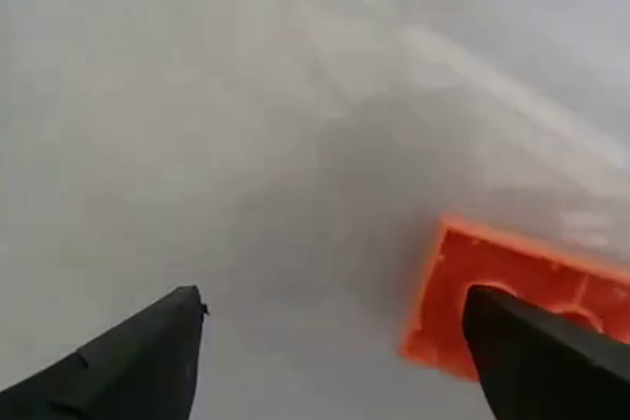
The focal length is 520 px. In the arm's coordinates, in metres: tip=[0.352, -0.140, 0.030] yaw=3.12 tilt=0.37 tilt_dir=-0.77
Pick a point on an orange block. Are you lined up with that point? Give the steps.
Orange block: at (556, 291)
Where the gripper would land: (351, 281)
Gap right in the image ≈ 0.048 m
Gap up in the image ≈ 0.001 m
Image right, in the arm's axes = (cos(yaw), sin(yaw)) = (cos(3.12), sin(3.12)) = (-1.000, 0.022)
Image up, in the arm's axes = (-sin(yaw), cos(yaw)) = (-0.022, -1.000)
Move = gap right × image right + gap up × image up = 0.048 × (-1.000, 0.022) + 0.001 × (-0.022, -1.000) = (-0.048, 0.000) m
Goal = tip + move = (0.352, -0.140) + (-0.048, 0.000) = (0.304, -0.140) m
Length of the move = √((-0.048)² + 0.000²) = 0.048 m
Lined up (within 0.02 m)? 0.048 ≥ 0.02, so no
